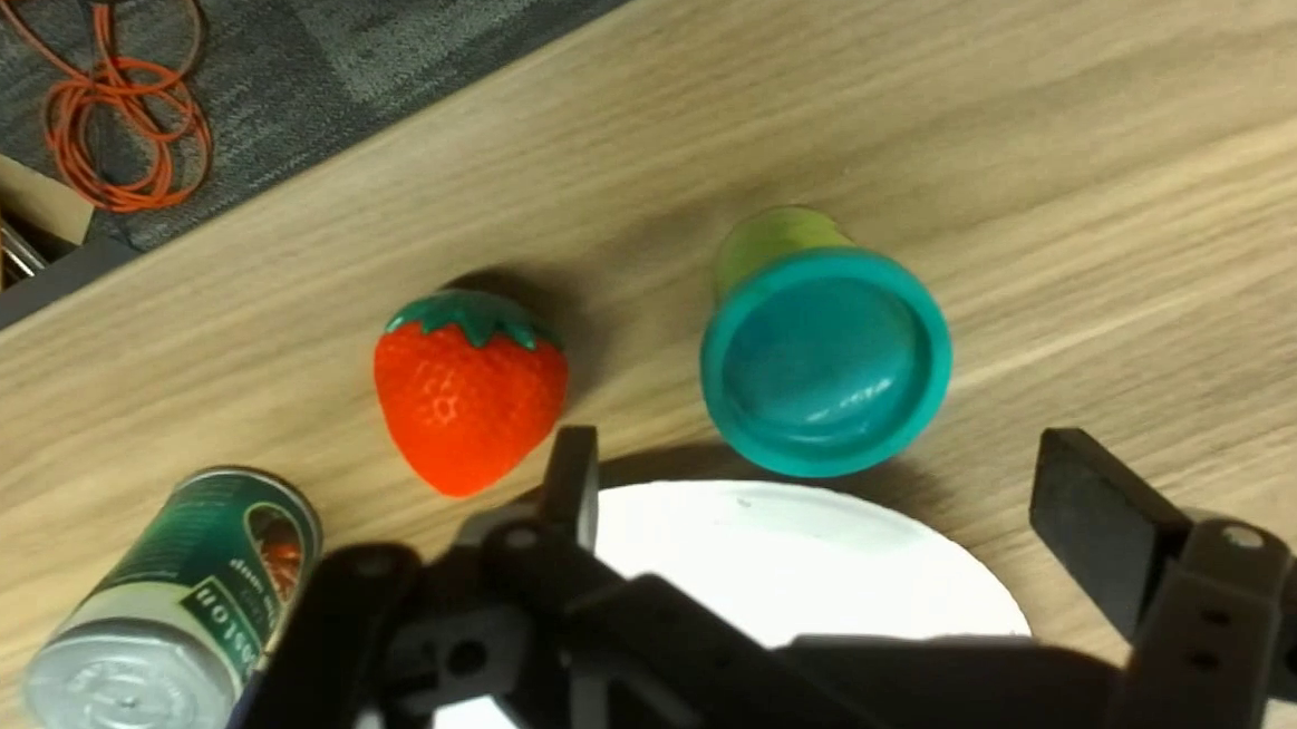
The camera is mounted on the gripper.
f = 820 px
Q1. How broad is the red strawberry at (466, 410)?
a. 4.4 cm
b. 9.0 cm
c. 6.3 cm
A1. a. 4.4 cm

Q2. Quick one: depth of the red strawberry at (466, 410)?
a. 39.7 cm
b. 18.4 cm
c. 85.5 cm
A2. b. 18.4 cm

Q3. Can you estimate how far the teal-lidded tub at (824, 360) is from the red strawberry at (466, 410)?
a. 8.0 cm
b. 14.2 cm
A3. a. 8.0 cm

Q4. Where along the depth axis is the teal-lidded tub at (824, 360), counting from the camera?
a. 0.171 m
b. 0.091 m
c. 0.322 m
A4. a. 0.171 m

